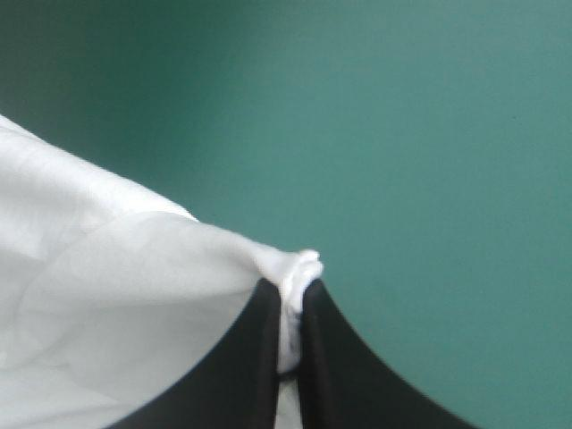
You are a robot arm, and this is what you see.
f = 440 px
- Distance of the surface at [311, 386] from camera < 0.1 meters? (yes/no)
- Yes
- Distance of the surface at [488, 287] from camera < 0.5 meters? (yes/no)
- Yes
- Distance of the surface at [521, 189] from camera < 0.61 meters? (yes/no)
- Yes
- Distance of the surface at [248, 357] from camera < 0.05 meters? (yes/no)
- No
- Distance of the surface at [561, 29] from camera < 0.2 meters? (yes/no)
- No
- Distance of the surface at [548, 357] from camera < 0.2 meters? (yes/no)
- No
